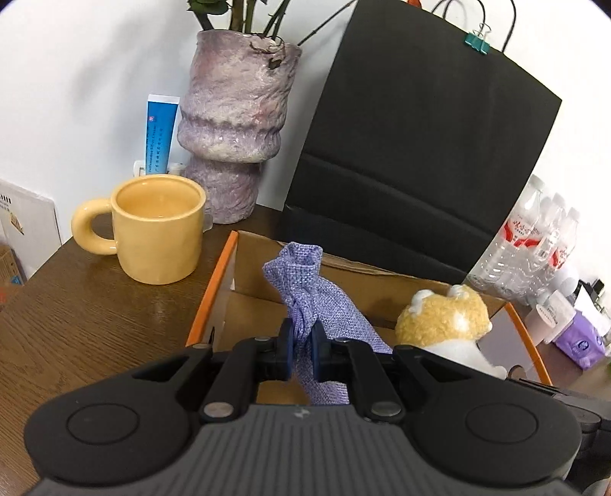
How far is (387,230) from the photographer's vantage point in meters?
0.319

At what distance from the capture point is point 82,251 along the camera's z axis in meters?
0.251

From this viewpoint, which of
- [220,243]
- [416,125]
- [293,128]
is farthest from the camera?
[293,128]

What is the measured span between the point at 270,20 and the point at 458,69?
194 millimetres

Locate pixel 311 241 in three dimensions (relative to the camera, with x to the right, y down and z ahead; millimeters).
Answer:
(11, -18, 339)

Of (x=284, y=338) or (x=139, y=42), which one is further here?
(x=139, y=42)

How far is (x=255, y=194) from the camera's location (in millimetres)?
381

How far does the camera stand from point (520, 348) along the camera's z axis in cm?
24.4

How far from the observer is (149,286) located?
0.829 ft

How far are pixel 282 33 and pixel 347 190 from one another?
0.799 ft

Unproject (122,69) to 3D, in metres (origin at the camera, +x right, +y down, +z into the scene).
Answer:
(-0.311, -0.322, 0.336)

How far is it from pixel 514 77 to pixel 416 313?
0.270 meters

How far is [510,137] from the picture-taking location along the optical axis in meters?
0.228

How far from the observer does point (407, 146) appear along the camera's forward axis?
0.865 feet

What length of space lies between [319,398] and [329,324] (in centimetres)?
4.0

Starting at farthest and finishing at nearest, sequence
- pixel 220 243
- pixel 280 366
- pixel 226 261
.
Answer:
pixel 220 243 → pixel 226 261 → pixel 280 366

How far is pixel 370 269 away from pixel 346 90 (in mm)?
175

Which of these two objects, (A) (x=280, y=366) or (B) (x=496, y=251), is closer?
(A) (x=280, y=366)

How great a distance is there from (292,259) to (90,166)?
552 mm

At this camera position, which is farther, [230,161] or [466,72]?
[230,161]

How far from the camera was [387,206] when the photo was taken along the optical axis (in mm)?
303

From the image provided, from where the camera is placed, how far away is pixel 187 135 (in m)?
0.284

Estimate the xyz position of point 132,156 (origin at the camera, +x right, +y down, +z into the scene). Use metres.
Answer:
(-0.309, -0.182, 0.429)
